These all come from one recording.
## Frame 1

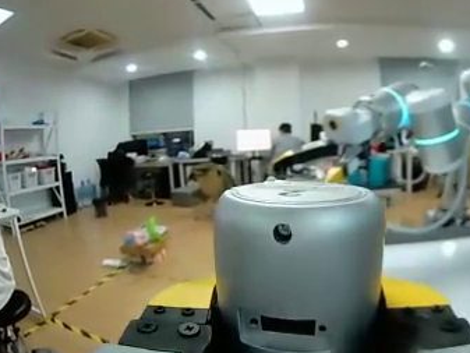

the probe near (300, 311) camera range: 0.2 feet.
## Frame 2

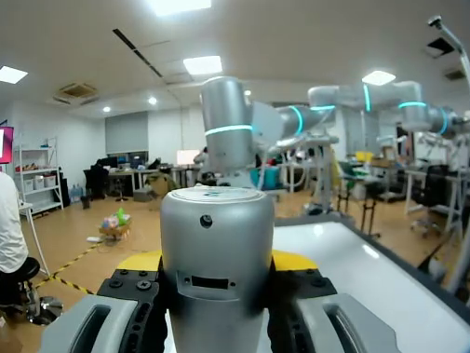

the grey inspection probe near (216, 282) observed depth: 0.2 feet.
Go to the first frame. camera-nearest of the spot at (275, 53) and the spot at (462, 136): The spot at (462, 136).
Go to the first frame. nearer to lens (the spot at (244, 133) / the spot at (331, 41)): The spot at (331, 41).
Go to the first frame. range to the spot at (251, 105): 16.6 feet.
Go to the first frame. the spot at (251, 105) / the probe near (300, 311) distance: 16.9 feet.
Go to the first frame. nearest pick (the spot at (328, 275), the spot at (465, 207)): The spot at (328, 275).
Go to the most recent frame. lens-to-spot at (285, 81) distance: 12.3 feet.
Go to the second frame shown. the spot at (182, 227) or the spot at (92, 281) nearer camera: The spot at (182, 227).
